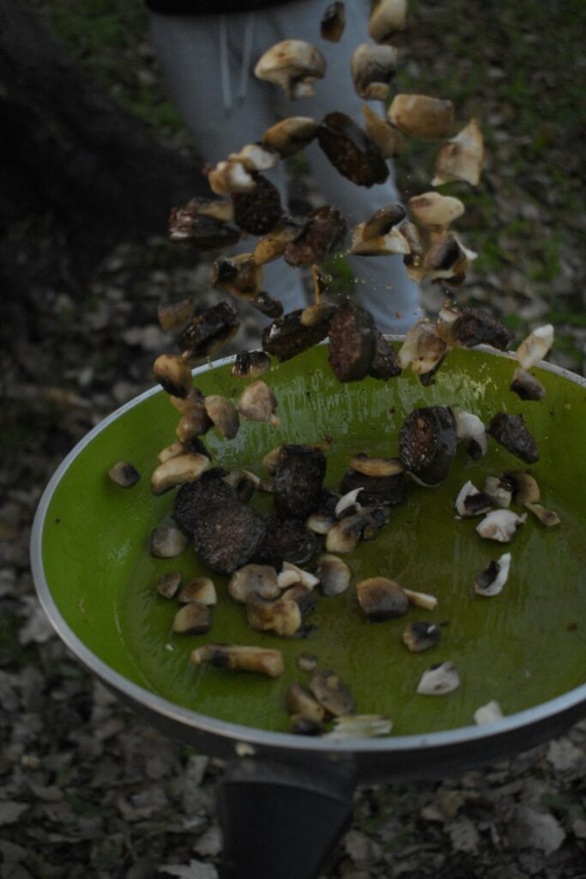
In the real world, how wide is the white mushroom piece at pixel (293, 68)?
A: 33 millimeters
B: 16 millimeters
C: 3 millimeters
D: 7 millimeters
A

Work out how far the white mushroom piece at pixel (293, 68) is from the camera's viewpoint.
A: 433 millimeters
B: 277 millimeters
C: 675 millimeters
C

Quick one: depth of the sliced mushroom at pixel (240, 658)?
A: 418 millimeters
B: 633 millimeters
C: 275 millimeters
B

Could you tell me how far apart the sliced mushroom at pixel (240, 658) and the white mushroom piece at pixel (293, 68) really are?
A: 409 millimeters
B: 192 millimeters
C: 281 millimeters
C

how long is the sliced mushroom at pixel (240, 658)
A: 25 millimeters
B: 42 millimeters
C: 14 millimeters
B

